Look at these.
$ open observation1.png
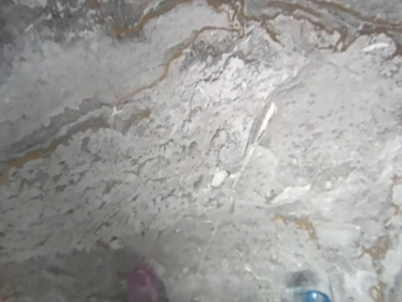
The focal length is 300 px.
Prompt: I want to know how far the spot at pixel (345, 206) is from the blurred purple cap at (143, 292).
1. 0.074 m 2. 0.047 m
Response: 1

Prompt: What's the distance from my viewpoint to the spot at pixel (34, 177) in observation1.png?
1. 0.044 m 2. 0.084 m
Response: 2

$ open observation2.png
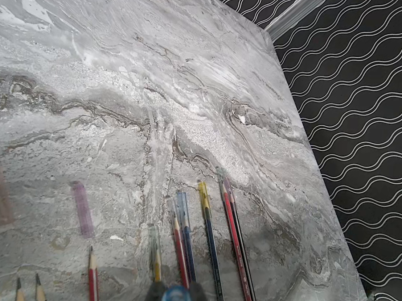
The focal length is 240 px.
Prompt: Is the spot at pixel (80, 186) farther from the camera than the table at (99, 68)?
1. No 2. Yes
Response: 1

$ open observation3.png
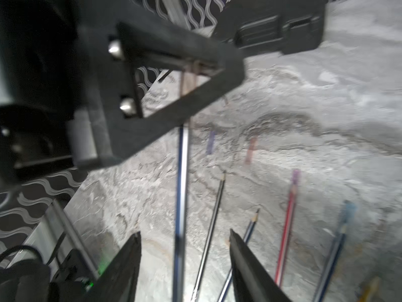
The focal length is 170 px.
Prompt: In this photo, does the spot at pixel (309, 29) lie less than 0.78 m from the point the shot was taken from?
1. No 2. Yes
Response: 2

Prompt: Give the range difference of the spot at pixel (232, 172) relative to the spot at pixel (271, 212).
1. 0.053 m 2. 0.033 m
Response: 1

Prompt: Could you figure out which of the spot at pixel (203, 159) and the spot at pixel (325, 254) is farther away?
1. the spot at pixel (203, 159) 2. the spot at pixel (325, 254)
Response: 1

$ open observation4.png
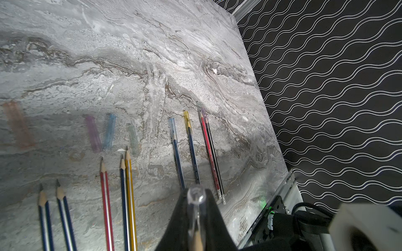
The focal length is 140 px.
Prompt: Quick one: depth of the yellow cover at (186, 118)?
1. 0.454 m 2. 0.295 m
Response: 2

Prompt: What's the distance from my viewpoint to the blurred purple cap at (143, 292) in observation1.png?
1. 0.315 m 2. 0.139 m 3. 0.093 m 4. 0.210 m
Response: 3

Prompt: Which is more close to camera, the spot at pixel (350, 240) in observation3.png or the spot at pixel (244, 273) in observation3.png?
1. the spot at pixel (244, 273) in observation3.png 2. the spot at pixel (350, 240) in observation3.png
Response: 1

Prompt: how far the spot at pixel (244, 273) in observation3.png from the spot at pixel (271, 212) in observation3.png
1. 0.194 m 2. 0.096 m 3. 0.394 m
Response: 1

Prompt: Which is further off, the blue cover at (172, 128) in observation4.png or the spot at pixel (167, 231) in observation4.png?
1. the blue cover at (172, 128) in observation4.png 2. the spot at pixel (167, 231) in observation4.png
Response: 1

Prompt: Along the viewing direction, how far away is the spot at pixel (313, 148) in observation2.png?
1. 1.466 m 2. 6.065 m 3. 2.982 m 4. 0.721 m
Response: 4

